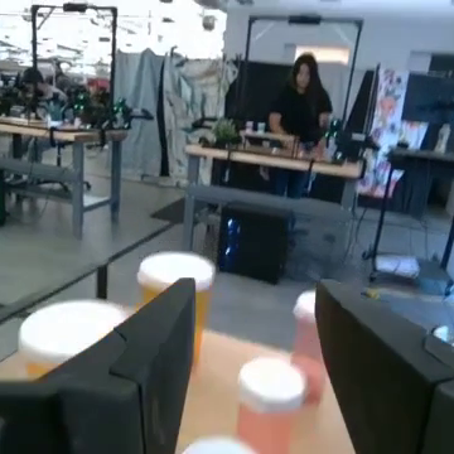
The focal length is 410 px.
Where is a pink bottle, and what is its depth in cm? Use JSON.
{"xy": [271, 378], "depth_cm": 16.6}
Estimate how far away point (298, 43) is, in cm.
363.4
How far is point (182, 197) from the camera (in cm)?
500.0
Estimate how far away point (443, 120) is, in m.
2.856
